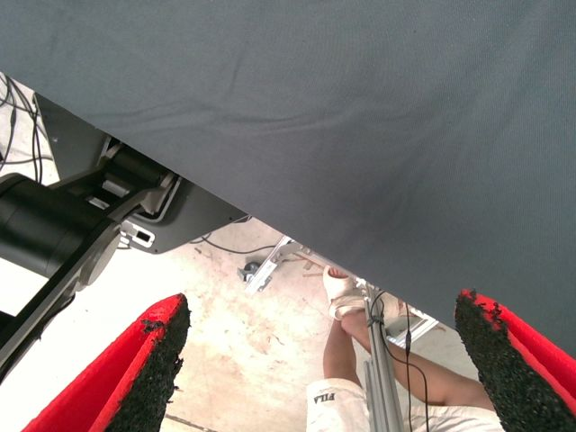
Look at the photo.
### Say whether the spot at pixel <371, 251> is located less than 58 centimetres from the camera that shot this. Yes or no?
yes

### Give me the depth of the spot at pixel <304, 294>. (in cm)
157.4 centimetres

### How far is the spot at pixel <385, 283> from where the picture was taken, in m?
0.332 metres

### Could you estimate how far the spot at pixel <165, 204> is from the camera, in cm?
94.4 centimetres

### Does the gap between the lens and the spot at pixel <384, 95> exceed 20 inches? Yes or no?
no

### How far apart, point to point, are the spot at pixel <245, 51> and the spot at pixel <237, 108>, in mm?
40 millimetres

